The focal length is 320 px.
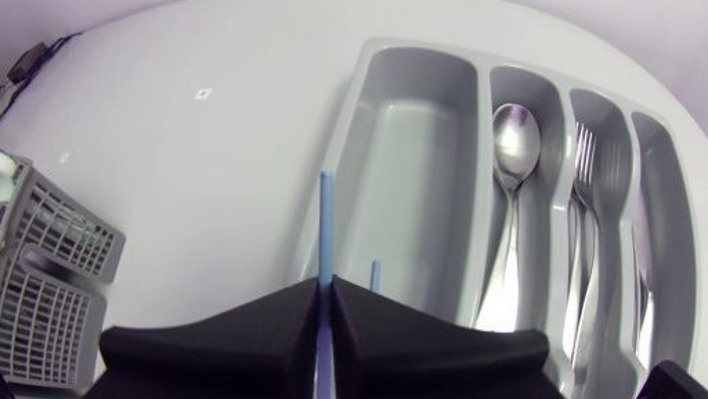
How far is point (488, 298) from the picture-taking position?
0.585 feet

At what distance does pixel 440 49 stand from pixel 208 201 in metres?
0.21

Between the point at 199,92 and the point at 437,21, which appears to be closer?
the point at 199,92

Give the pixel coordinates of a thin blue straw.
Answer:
(324,218)

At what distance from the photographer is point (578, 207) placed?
0.20m

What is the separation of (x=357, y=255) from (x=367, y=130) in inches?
3.43

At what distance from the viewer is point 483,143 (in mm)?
168

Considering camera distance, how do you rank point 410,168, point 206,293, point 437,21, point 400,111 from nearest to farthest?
1. point 206,293
2. point 410,168
3. point 400,111
4. point 437,21

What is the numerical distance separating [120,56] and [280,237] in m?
0.47

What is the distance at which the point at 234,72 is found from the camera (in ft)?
1.00

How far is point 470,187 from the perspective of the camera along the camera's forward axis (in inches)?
6.57

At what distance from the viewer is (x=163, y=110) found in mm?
292

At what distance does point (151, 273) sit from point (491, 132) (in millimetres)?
261

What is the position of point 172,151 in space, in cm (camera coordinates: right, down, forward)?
(-17.2, -4.6, 26.1)

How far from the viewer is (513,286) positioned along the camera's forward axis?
0.18 m

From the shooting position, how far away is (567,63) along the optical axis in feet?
0.92

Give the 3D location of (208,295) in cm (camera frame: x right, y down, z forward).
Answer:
(-10.1, 6.8, 19.5)

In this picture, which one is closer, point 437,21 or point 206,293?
point 206,293
